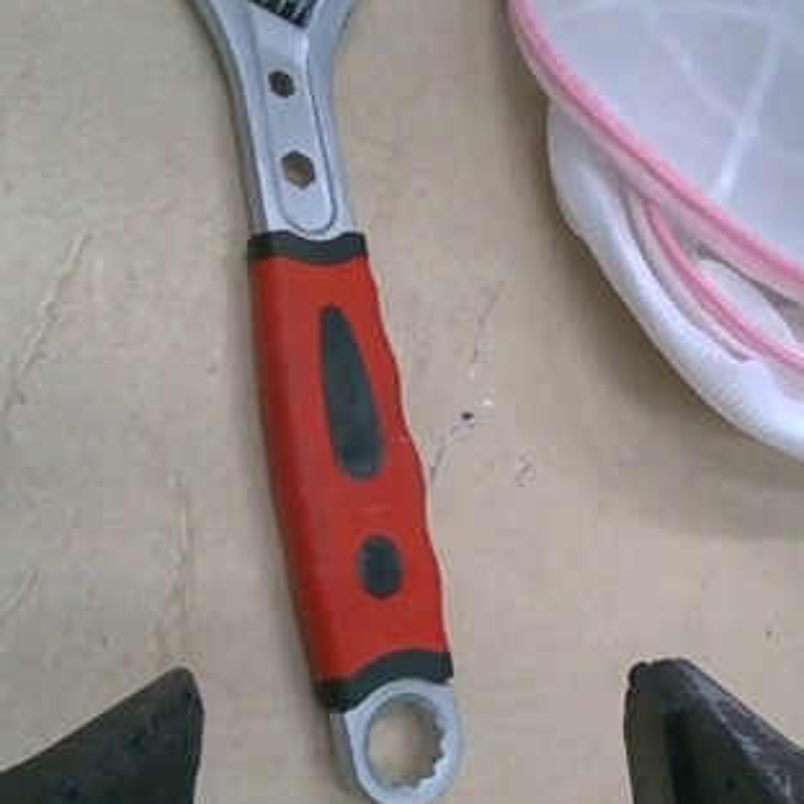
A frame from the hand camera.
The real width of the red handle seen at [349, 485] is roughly 3.5 centimetres.
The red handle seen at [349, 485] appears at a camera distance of 24.9 centimetres.
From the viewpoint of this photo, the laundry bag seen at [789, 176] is 30.5 centimetres away.
